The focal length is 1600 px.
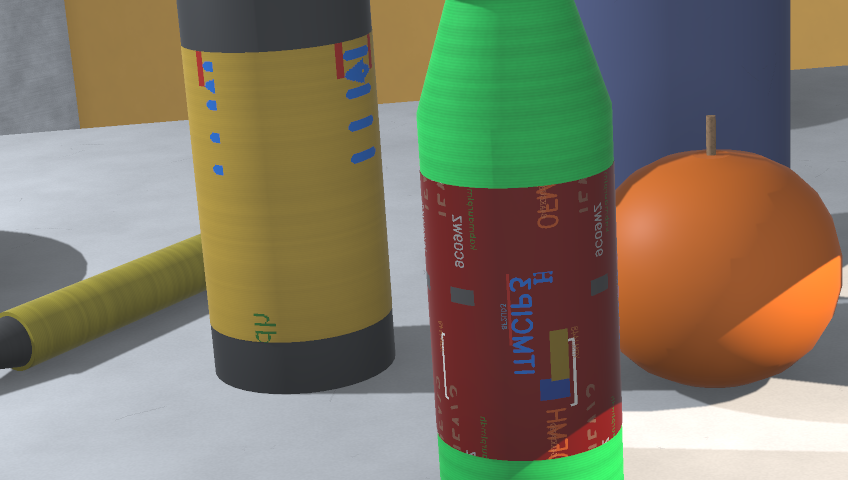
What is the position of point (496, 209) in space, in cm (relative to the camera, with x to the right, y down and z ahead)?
(1.5, -0.6, 33.3)

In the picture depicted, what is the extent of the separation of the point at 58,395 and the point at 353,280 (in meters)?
0.090

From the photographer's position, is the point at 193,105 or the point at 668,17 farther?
the point at 668,17

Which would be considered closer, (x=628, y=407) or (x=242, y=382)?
(x=628, y=407)

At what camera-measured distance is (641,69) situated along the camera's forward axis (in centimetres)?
46.6

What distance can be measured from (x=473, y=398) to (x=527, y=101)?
6.7cm

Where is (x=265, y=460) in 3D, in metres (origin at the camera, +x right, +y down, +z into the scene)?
(-0.039, 0.054, 0.395)

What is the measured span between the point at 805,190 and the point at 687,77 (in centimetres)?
7.2

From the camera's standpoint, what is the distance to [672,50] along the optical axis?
46.3cm

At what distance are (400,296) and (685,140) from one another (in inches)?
4.16

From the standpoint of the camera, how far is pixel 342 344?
43.6cm

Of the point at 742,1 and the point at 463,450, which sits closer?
the point at 463,450

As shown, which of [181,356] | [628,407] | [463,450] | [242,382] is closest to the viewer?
[463,450]

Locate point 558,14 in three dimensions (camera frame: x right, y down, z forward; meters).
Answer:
(0.028, -0.047, 0.332)

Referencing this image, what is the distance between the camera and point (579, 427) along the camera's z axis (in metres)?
0.349

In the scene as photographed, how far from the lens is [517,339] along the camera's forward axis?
34.0cm

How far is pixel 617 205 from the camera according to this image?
16.17 inches

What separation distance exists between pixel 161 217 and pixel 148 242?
3.5cm

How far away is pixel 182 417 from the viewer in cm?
42.5

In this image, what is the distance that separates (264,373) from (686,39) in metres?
0.154

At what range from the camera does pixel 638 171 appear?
0.420 metres

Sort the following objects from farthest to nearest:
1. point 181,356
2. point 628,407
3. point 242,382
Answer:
point 181,356, point 242,382, point 628,407

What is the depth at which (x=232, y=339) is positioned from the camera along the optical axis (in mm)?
440
